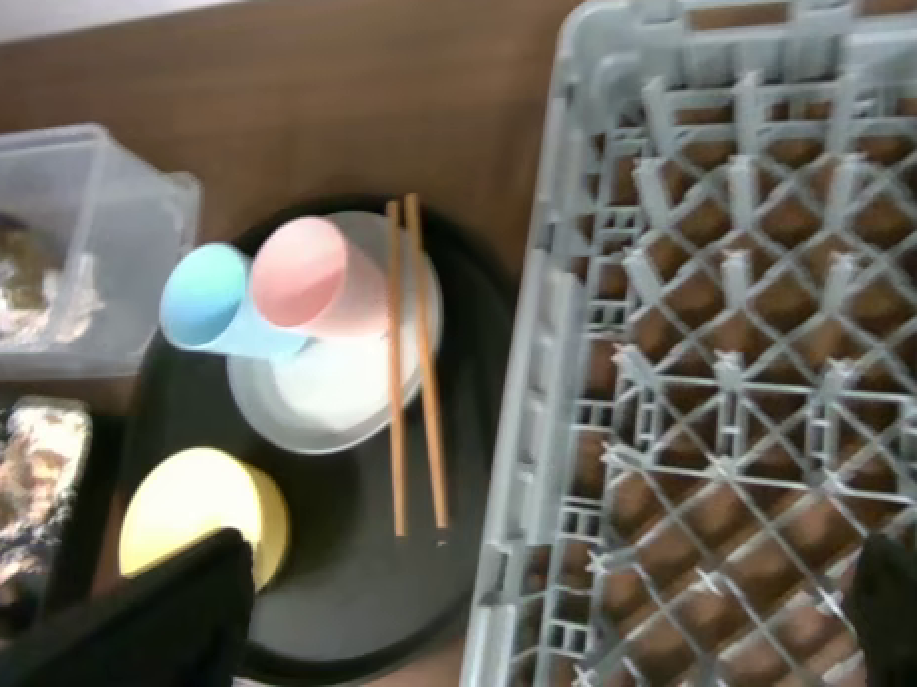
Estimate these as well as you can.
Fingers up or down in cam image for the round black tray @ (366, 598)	Down
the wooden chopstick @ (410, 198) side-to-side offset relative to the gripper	Left by 4.2 inches
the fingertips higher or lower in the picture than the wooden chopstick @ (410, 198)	Lower
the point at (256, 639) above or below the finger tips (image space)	Below
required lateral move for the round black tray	Left
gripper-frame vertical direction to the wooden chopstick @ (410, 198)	Down
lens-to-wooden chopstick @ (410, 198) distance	19.1 inches
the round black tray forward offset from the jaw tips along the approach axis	9.9 inches
